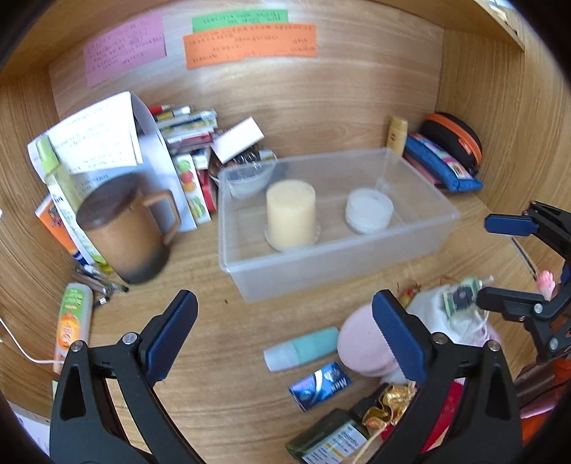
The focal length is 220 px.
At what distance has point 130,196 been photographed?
0.597ft

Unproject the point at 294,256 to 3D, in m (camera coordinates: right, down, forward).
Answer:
(0.007, 0.020, 0.171)

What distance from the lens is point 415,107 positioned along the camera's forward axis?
37.6 centimetres

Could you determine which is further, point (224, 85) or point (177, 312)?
point (224, 85)

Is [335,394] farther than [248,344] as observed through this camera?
No

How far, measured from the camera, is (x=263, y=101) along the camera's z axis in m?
0.317

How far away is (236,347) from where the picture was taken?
186 mm

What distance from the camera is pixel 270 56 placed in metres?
0.265

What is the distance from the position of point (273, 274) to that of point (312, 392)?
0.111m

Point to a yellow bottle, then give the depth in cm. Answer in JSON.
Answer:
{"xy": [398, 136], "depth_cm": 37.0}

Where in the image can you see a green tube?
(71,321)

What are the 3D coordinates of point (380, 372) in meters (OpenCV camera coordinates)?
(0.072, 0.107, 0.129)

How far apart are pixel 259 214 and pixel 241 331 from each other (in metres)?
0.171

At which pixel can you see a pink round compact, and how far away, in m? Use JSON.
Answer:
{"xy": [359, 343], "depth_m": 0.148}

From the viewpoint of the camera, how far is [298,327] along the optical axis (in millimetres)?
200

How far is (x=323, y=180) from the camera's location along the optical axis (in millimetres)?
315

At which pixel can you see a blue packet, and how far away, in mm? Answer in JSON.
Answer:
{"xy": [321, 386], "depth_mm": 151}

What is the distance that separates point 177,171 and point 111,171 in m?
0.091

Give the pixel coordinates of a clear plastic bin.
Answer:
[332,264]

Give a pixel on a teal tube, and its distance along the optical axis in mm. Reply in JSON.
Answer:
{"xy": [303, 348], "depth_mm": 172}

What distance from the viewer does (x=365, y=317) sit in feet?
0.529

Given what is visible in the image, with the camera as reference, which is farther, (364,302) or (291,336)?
(364,302)

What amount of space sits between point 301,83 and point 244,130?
5.53 inches
